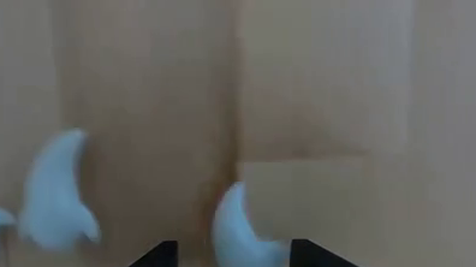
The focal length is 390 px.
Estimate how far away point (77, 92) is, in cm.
9.7
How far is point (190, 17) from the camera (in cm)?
9.4
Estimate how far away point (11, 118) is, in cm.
9.8
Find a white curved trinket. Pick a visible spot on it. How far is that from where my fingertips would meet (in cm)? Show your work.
Where the fingertips would meet: at (236, 256), depth ≈ 10.9 cm
White curved trinket: at (58, 220), depth ≈ 10.2 cm
Forward = object depth - fingertip depth = 10.2 - 10.9 = -0.7 cm
Right of the fingertips ≈ -4.7 cm
Down from the fingertips ≈ -1.0 cm
Total distance = sqrt(forward^2 + right^2 + down^2) = sqrt((-0.7)^2 + (-4.7)^2 + (-1.0)^2) = 4.9 cm
